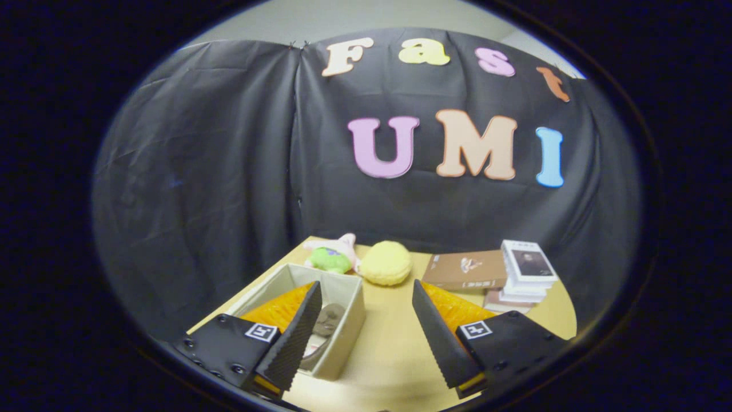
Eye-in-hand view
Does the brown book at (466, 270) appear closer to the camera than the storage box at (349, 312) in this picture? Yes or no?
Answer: no
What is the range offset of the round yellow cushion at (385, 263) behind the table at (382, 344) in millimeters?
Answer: Behind the table at (382, 344), at a greater camera distance, sits the round yellow cushion at (385, 263), by 189 millimeters.
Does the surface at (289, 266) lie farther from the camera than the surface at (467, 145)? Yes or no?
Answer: no
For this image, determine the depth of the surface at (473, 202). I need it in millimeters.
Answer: In camera coordinates, the surface at (473, 202) has a depth of 730 millimeters.
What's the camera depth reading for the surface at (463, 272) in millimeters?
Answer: The surface at (463, 272) is at a depth of 499 millimeters.
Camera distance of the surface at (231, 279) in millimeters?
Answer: From the viewpoint of this photo, the surface at (231, 279) is 579 millimeters away.
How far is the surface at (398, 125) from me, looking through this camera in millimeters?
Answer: The surface at (398, 125) is at a depth of 718 millimeters.
